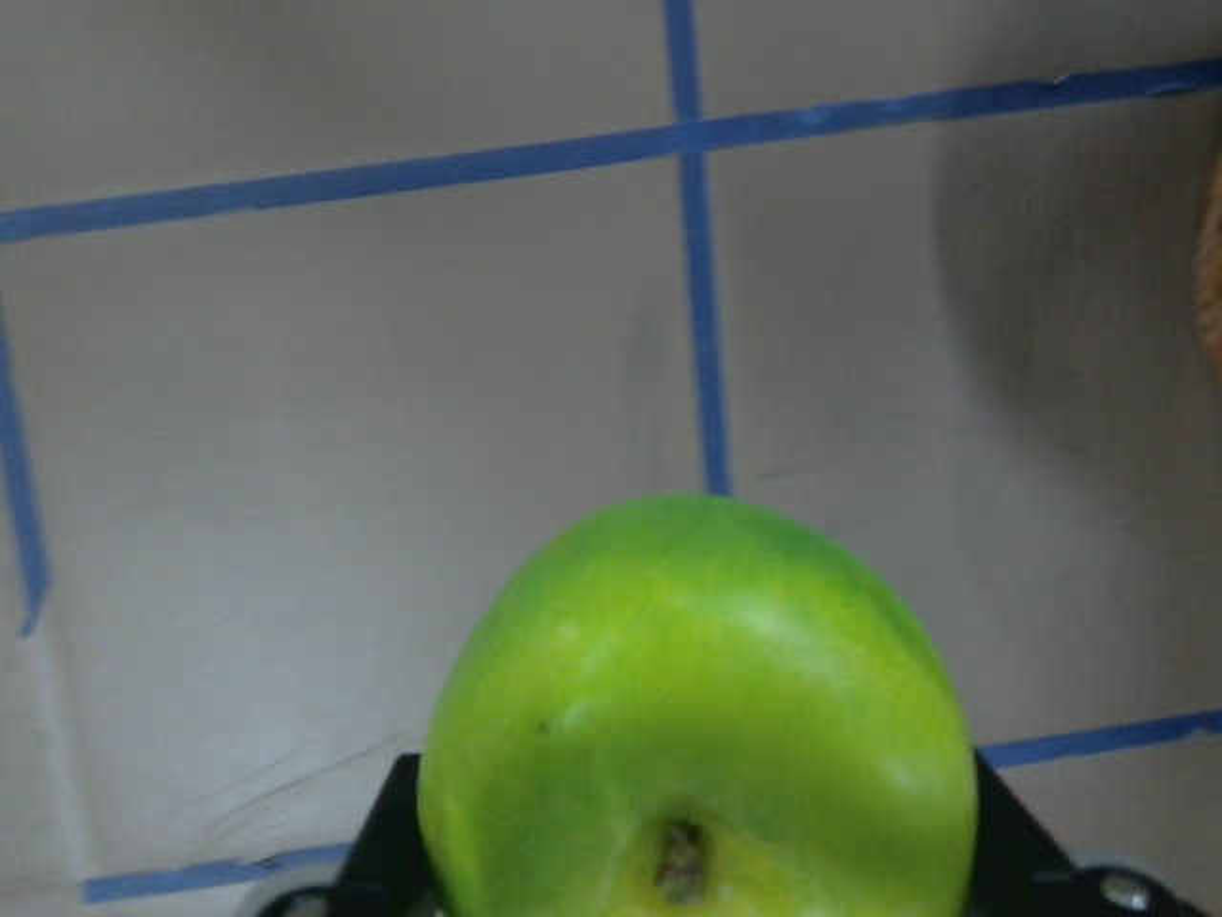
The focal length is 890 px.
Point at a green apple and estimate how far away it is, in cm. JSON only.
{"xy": [694, 717], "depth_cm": 12.2}
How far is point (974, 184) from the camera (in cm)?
30.8
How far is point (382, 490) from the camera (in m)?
0.313
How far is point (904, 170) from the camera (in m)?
0.306
